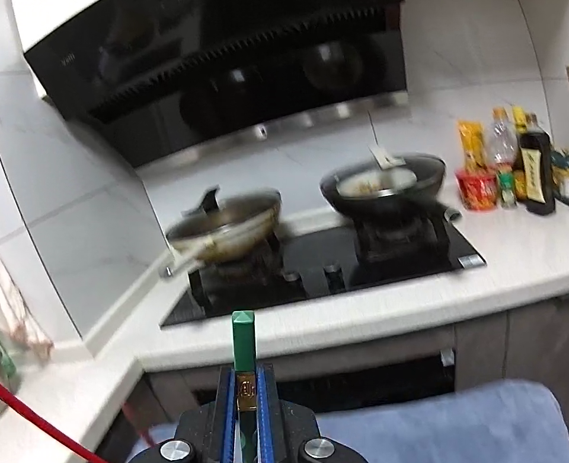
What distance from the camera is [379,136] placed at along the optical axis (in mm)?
1101

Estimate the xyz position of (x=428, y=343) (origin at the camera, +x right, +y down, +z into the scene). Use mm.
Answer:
(286, 208, 659)

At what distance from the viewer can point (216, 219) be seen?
89.8 cm

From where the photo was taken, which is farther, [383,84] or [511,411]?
[383,84]

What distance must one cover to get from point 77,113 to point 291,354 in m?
0.808

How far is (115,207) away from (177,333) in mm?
478

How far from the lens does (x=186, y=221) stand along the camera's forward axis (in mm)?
956

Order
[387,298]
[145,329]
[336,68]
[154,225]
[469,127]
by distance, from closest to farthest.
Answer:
[387,298] → [145,329] → [336,68] → [469,127] → [154,225]

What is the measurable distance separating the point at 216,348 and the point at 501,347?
1.961 feet

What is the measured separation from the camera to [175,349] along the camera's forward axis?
71.5 cm

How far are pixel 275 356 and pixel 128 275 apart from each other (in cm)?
55.8

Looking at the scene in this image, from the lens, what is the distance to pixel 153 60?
2.507 ft

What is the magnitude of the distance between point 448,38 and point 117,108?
1018 millimetres

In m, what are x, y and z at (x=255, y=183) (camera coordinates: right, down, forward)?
(-0.093, -0.158, 1.192)

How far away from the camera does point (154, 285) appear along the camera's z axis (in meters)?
1.109

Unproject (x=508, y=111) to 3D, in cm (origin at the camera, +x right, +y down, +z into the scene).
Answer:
(69.5, -39.5, 94.7)

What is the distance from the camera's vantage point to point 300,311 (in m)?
0.730

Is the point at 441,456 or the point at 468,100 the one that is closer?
the point at 441,456

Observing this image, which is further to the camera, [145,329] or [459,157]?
[459,157]

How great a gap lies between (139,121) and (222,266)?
0.495 meters

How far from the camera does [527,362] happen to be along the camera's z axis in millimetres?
647

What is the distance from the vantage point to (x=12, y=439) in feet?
1.658

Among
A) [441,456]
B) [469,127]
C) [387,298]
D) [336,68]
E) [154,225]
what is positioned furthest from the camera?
[154,225]
